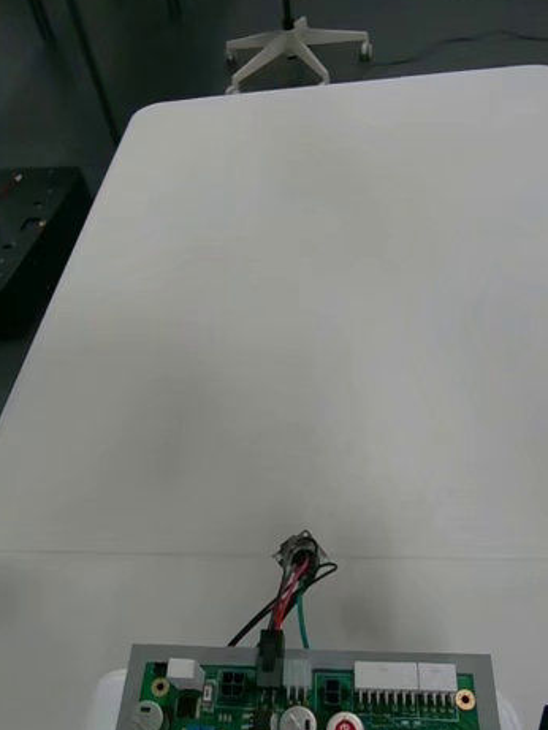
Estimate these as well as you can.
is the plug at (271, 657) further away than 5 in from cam yes
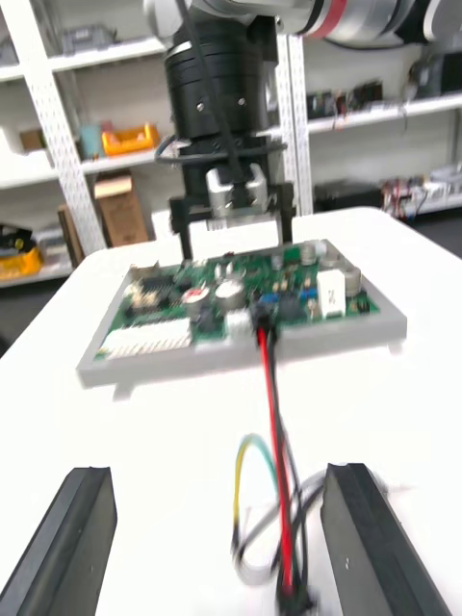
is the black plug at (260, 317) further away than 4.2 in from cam yes
